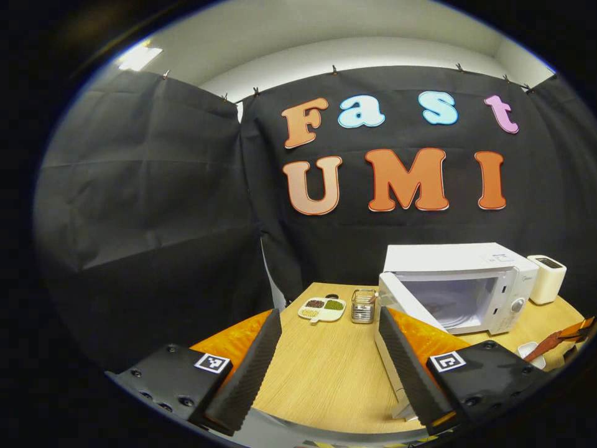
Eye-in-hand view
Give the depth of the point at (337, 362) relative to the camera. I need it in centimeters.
Estimated at 39.0 centimeters.

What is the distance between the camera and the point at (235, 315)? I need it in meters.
Estimated at 0.929 meters.

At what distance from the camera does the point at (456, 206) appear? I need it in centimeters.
About 67.2 centimeters.

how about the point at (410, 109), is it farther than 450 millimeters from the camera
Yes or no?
Yes

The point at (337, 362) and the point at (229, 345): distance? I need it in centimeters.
46.3 centimeters

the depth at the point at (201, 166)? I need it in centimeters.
The camera is 92.7 centimeters from the point at (201, 166).

